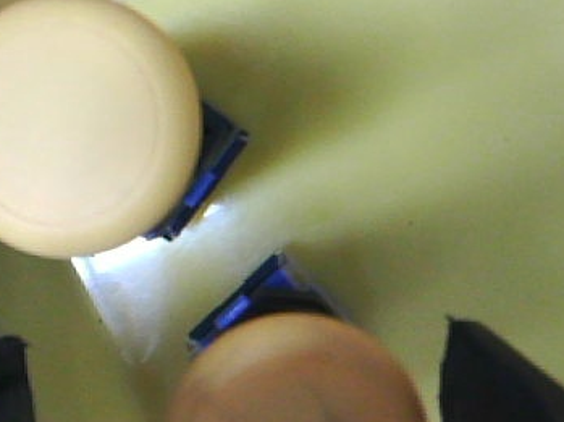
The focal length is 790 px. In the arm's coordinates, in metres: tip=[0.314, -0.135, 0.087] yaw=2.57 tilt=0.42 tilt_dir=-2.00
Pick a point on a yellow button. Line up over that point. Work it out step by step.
Yellow button: at (70, 110)
Where the gripper would land: (249, 392)
Offset right in the image ≈ -0.024 m
Offset up in the image ≈ 0.041 m
Image right, in the arm's axes = (cos(yaw), sin(yaw)) = (cos(2.57), sin(2.57)) = (-0.841, 0.541)
Image up, in the arm's axes = (-sin(yaw), cos(yaw)) = (-0.541, -0.841)
Move = offset right * image right + offset up * image up = -0.024 * (-0.841, 0.541) + 0.041 * (-0.541, -0.841) = (-0.002, -0.047) m
Target = tip + move = (0.314, -0.135) + (-0.002, -0.047) = (0.312, -0.182) m
Distance to move = sqrt((-0.002)^2 + (-0.047)^2) = 0.047 m
Already lined up (within 0.02 m)? 0.047 >= 0.02, so no
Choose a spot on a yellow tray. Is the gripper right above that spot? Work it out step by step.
Yellow tray: at (466, 15)
Where the gripper would land: (249, 392)
Offset right in the image ≈ 0.048 m
Offset up in the image ≈ 0.072 m
Image right, in the arm's axes = (cos(yaw), sin(yaw)) = (cos(2.57), sin(2.57)) = (-0.841, 0.541)
Image up, in the arm's axes = (-sin(yaw), cos(yaw)) = (-0.541, -0.841)
Move = offset right * image right + offset up * image up = 0.048 * (-0.841, 0.541) + 0.072 * (-0.541, -0.841) = (-0.079, -0.035) m
Target = tip + move = (0.314, -0.135) + (-0.079, -0.035) = (0.235, -0.170) m
Distance to move = sqrt((-0.079)^2 + (-0.035)^2) = 0.086 m
Lined up (within 0.02 m)? 0.086 >= 0.02, so no
